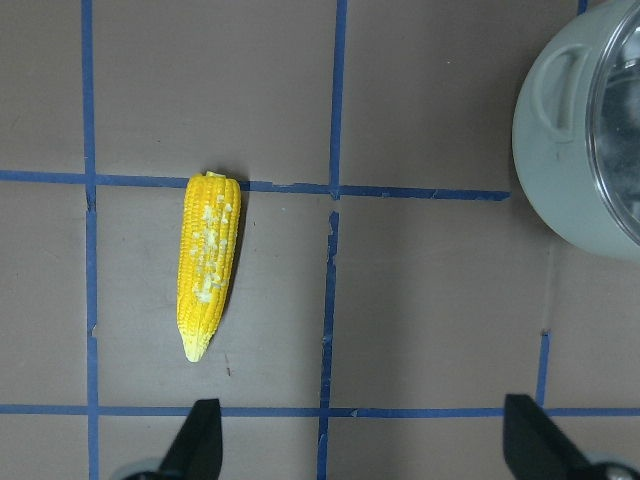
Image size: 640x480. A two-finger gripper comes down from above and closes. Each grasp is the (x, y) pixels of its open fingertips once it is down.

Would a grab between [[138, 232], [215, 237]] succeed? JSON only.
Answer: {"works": false, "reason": "finger_hits_object"}

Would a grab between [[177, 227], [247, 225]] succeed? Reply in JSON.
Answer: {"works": true}

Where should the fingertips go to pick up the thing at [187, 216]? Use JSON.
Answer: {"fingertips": [[171, 263], [243, 271]]}

